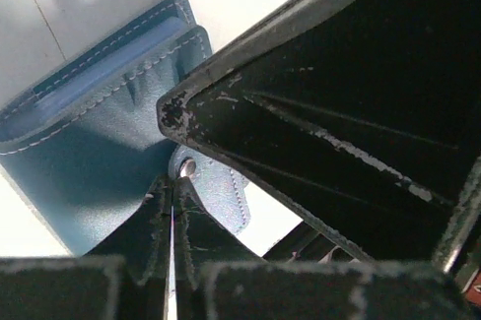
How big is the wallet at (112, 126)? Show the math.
Actual size: about 7.1 cm
Edge pixels: (24, 194), (210, 53)
Size in pixels = sqrt((210 - 24)^2 + (194 - 53)^2) = 233 px
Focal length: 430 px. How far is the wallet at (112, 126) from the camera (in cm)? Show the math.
Distance from the camera = focal length * actual size / size in pixels = 430 * 7.1 / 233 = 13.1 cm
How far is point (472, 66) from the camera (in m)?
0.069
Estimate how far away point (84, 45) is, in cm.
12.9
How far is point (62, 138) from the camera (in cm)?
11.7
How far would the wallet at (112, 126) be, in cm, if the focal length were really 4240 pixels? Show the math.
Distance from the camera = focal length * actual size / size in pixels = 4240 * 7.1 / 233 = 129.2 cm
